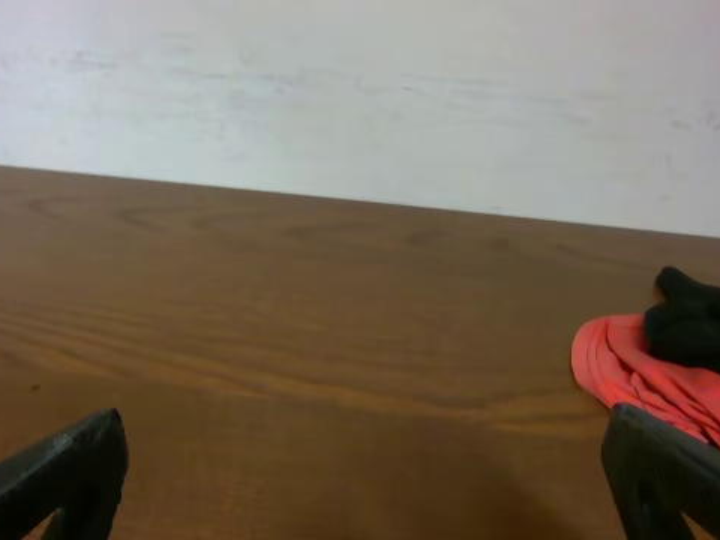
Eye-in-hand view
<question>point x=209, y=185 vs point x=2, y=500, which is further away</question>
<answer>point x=209, y=185</answer>
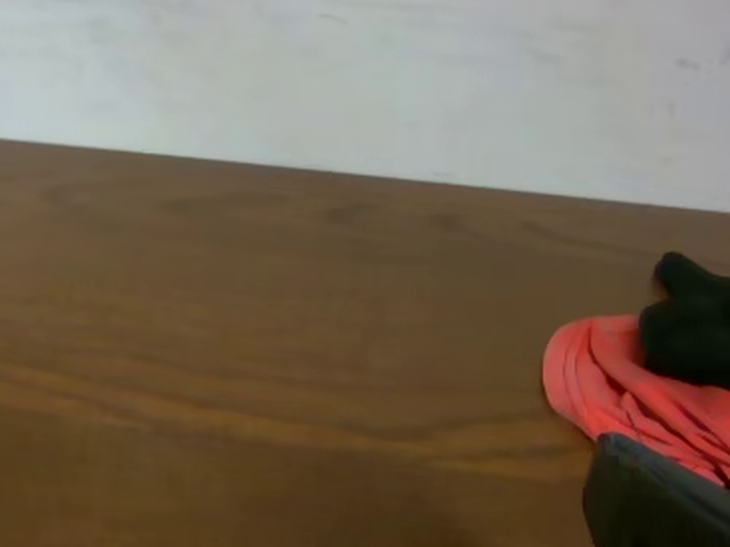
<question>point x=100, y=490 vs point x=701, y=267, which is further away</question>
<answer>point x=701, y=267</answer>
